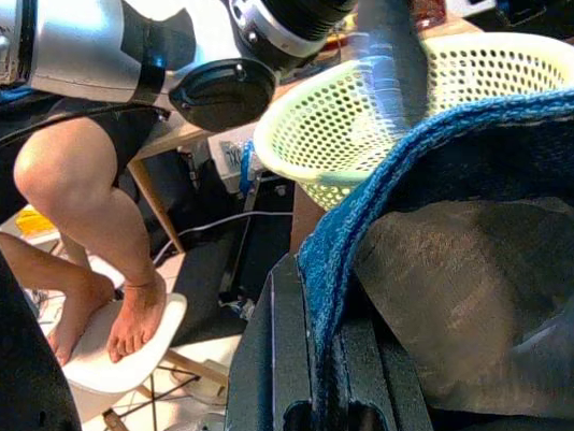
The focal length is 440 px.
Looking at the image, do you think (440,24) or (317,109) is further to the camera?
(440,24)

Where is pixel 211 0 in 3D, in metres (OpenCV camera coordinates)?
(-0.048, -0.136, 0.269)

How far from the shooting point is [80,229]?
0.802 m

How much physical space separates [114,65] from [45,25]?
0.040m

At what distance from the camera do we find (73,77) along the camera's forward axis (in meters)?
0.239

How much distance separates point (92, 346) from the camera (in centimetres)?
96.4

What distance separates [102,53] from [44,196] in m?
0.602

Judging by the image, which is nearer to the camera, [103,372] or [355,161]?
[355,161]

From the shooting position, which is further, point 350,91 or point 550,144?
point 350,91

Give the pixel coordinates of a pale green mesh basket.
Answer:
(357, 117)

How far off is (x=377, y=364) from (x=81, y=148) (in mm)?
805

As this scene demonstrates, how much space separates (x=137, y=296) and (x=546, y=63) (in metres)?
0.829

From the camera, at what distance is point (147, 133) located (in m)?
0.895

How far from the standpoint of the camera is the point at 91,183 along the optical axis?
2.579 feet

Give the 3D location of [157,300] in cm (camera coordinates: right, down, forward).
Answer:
(-28.6, 18.5, 94.6)

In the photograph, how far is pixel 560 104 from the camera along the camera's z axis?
2.67 inches

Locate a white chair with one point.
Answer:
(119, 374)

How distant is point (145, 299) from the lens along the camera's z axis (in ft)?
3.058

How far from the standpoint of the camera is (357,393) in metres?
0.065
